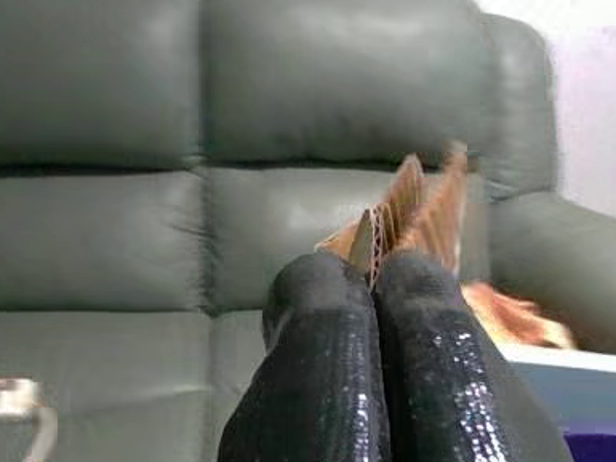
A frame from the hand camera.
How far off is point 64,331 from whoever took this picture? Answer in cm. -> 96.4 cm
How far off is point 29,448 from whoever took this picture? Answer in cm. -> 73.3 cm
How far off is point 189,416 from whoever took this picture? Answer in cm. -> 80.1 cm
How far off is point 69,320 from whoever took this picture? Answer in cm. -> 99.7 cm
